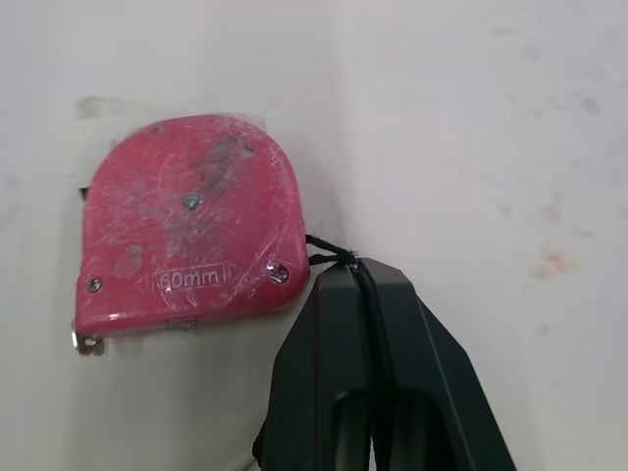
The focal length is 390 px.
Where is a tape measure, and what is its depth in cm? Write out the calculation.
Location: (187, 221)
Opposite edges: (82, 241), (299, 201)
Size in pixels = √((299 - 82)² + (241 - 201)²) = 221 px
Physical size ≈ 5.2 cm
Depth = focal length · physical size / size in pixels = 390 · 5.2 / 221 = 9.2 cm
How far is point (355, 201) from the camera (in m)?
0.116
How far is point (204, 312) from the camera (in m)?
0.083
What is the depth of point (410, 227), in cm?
11.6
